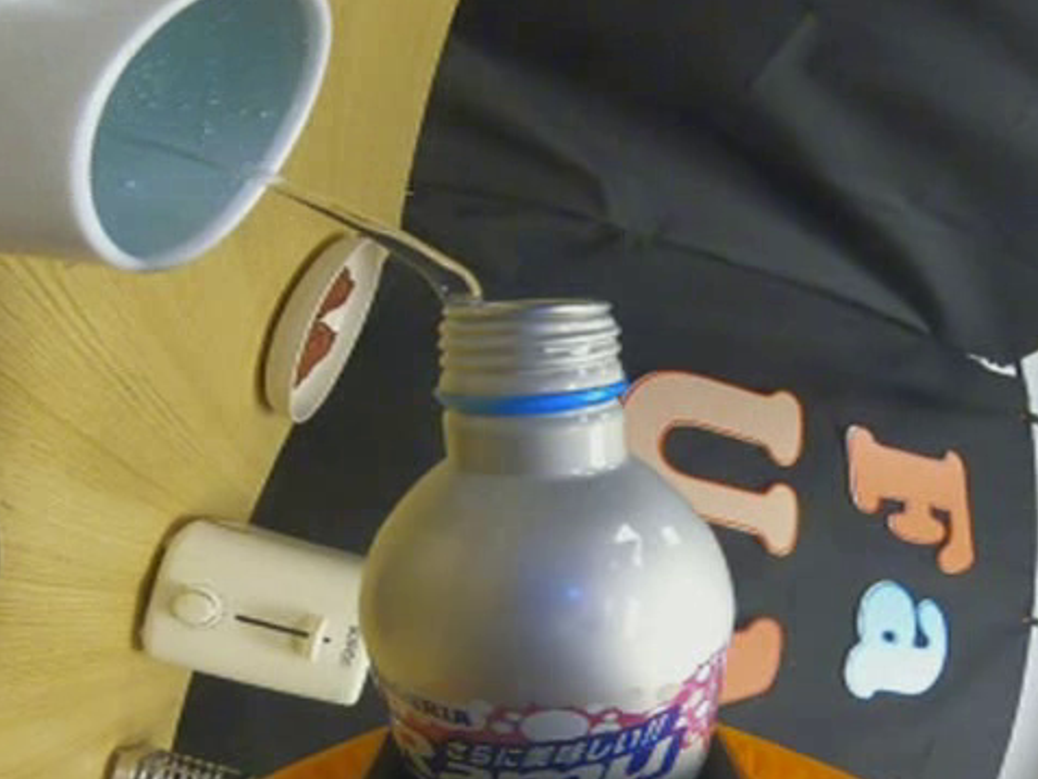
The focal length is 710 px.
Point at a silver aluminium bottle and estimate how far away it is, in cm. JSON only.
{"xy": [545, 610], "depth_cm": 9.9}
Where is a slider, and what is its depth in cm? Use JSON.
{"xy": [310, 636], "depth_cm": 48.4}
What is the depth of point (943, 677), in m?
0.926
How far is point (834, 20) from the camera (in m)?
0.555
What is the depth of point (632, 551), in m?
0.103
